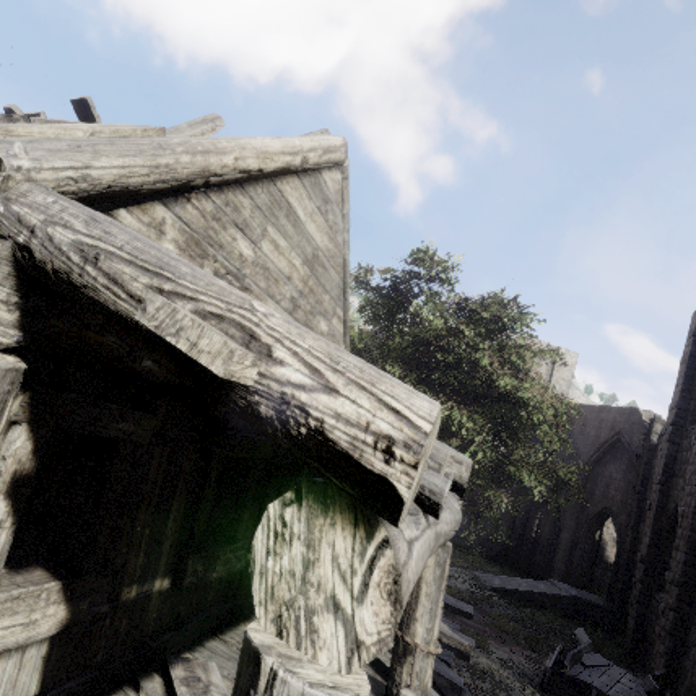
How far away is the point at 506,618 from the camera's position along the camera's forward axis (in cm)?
1968

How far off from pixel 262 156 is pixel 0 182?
284cm

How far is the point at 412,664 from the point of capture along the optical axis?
17.7ft

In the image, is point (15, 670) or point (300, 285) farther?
point (300, 285)

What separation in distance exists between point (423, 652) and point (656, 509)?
19.3 meters

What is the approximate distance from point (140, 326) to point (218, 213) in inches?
117

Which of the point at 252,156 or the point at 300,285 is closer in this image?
the point at 252,156

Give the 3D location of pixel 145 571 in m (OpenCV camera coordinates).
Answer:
(-1.71, 1.85, 4.29)

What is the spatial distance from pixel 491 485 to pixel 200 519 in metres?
15.9

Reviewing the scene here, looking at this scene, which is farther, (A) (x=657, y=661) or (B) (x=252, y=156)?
(A) (x=657, y=661)

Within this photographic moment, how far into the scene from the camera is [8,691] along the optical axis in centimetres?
308

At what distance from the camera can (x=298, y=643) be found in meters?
1.80

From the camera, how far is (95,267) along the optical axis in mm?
2153

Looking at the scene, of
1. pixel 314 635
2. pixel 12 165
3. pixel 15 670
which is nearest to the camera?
pixel 314 635

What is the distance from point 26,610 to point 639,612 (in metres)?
23.0

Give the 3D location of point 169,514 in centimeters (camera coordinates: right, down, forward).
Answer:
(-160, 147, 456)

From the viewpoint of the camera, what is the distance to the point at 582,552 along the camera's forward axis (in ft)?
94.1

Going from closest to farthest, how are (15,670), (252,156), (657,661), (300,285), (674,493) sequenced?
1. (15,670)
2. (252,156)
3. (300,285)
4. (657,661)
5. (674,493)

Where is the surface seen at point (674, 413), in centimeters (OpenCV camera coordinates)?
(1242, 243, 2227)

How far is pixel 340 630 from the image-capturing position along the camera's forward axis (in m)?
1.79

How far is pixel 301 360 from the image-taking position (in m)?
1.91

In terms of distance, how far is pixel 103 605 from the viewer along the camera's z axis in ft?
12.0

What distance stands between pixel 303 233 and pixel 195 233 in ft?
7.43
